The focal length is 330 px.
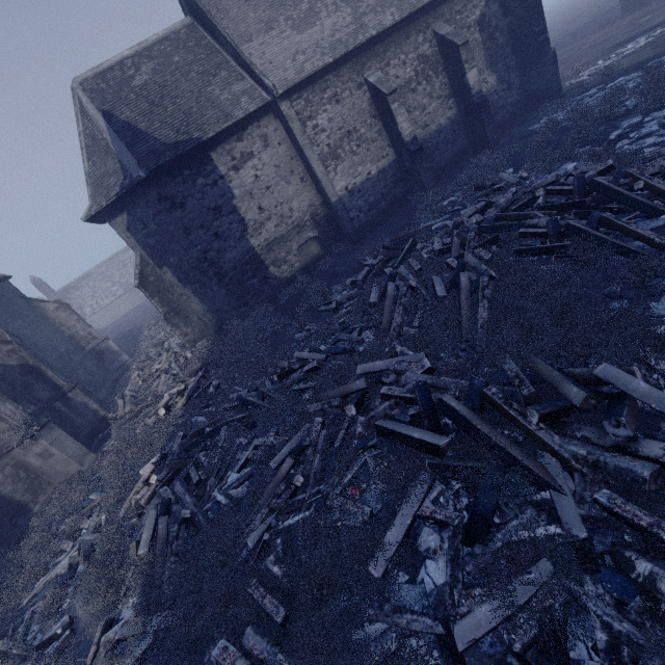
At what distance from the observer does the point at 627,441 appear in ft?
11.9

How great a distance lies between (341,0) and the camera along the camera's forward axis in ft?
47.6

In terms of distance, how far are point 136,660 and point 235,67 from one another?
730 inches

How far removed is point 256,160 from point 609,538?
15.8 meters

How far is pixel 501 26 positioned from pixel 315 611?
79.4 feet

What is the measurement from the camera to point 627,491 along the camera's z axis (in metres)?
3.34

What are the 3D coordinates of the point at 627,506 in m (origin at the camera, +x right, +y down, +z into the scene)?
(2.86, 1.69, 3.22)

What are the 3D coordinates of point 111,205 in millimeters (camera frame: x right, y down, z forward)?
(-9297, -5359, 14000)

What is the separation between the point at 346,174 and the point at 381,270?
6709 mm

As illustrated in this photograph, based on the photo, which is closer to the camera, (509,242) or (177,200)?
(509,242)

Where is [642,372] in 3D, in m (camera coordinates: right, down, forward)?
(4.08, 0.53, 4.37)

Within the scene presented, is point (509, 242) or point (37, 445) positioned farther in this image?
point (37, 445)

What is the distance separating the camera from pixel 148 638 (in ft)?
16.6

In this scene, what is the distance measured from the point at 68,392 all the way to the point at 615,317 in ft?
56.0

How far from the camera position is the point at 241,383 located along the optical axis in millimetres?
10242

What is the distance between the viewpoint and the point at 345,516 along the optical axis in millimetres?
4676

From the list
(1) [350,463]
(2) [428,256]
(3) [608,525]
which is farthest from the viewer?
(2) [428,256]

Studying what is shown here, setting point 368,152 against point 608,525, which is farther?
point 368,152

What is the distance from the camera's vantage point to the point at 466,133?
17391mm

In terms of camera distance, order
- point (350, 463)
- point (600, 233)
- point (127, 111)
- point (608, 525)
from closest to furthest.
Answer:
point (608, 525) → point (350, 463) → point (600, 233) → point (127, 111)

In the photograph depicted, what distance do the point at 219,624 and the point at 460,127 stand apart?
21.0m

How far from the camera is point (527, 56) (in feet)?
56.4

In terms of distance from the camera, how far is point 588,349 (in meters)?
4.82
